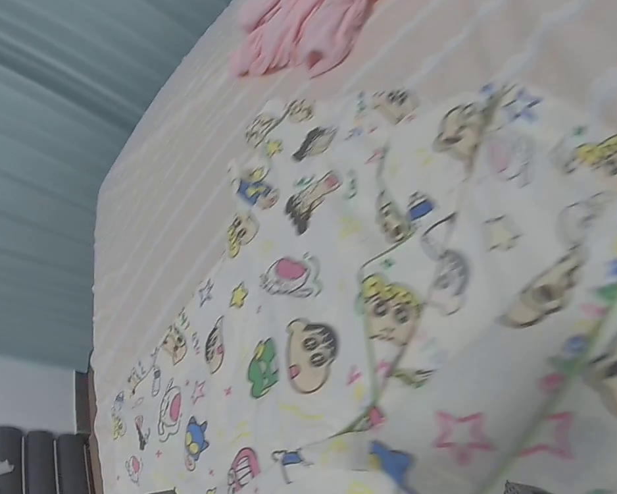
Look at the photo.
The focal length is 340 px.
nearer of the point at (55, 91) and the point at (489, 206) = point at (489, 206)
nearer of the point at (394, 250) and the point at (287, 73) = point at (394, 250)
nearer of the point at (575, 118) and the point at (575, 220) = point at (575, 220)
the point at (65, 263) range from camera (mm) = 1609
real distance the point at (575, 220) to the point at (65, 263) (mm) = 2040
